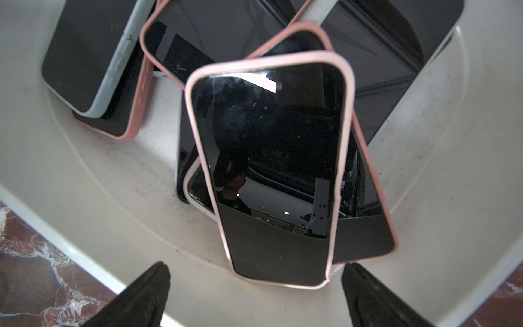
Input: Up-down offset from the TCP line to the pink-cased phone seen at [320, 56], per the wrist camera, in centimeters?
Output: A correction of 9.1 cm up.
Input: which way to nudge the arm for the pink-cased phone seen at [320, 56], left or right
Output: My answer: right.
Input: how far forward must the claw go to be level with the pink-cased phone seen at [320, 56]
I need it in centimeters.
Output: 1.9 cm forward.
